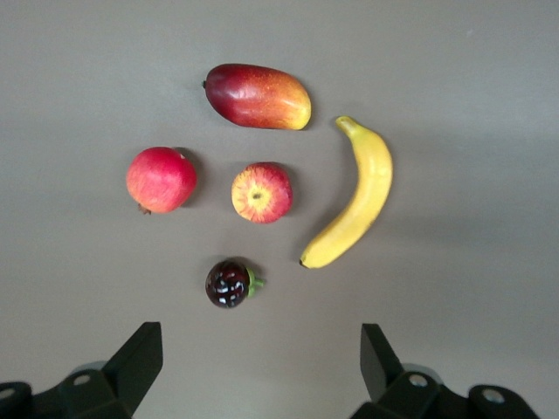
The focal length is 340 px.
Would shifting the apple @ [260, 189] to the left, in the camera's view, reduce its clearance from the banana?
=> no
If the camera image were accidentally flipped horizontally once, which side of the gripper would the banana be on, right or left?
=> left
